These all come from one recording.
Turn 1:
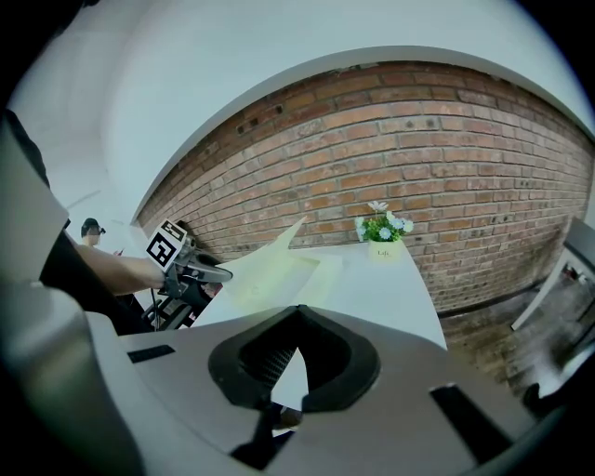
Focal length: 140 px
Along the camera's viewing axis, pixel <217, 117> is 16 in out.
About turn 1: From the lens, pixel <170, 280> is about 9 in away.
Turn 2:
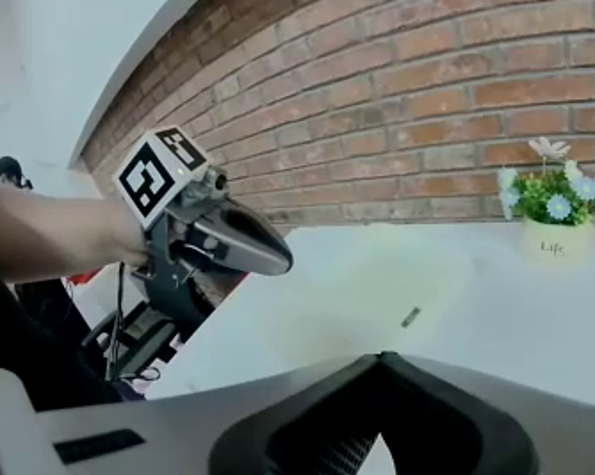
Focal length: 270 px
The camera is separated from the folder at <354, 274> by 22 in.
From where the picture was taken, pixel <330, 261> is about 25 in away.
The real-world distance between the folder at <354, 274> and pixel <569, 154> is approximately 20 in.
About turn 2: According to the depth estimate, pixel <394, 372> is 3 in from the camera.
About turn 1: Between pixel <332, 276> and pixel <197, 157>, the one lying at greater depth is pixel <197, 157>.
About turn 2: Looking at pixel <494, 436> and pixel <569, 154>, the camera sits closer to pixel <494, 436>.
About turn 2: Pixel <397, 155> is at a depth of 21 in.
